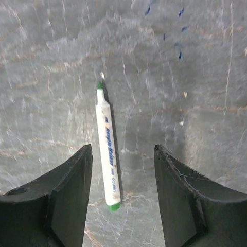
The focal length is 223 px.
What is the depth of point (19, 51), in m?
0.21
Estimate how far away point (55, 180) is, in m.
0.09
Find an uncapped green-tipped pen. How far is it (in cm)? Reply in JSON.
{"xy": [107, 149], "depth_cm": 19.2}
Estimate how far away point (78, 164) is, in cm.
10.5
